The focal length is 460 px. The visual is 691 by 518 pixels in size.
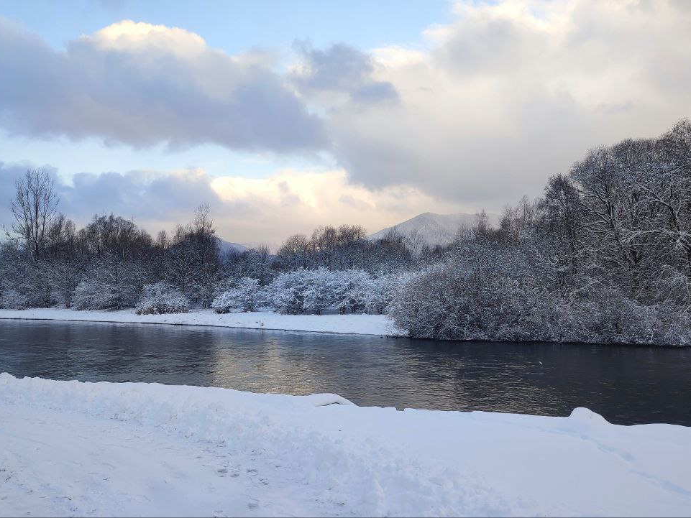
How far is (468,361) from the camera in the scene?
72.8ft

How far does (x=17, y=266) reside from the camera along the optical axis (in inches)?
2476

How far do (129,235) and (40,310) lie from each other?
24827mm

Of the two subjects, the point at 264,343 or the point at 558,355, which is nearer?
the point at 558,355

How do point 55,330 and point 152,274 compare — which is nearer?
point 55,330

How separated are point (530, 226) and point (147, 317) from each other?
127 ft

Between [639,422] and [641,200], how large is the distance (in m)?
22.4

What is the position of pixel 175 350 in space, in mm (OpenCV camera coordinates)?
(-9601, 5198, 26891)

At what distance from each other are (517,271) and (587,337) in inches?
315

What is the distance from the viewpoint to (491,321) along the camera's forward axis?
101 ft

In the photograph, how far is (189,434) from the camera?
30.0ft

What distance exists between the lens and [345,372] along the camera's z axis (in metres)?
19.4

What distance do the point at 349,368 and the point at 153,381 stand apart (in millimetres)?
7821

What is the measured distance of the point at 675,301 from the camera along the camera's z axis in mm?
27170

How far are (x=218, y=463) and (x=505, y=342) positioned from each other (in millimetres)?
25868

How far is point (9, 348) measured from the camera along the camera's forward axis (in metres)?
27.3

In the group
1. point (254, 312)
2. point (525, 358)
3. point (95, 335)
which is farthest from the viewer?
point (254, 312)

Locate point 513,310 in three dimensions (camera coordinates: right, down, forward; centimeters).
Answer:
(1151, 356, 3045)

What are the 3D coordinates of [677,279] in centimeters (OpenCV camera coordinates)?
(1976, 121, 2560)

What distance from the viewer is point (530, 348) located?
26322 millimetres

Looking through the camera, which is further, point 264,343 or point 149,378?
point 264,343

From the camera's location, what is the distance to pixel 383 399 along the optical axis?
14.5 metres

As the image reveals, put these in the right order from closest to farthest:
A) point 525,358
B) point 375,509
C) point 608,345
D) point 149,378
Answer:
1. point 375,509
2. point 149,378
3. point 525,358
4. point 608,345
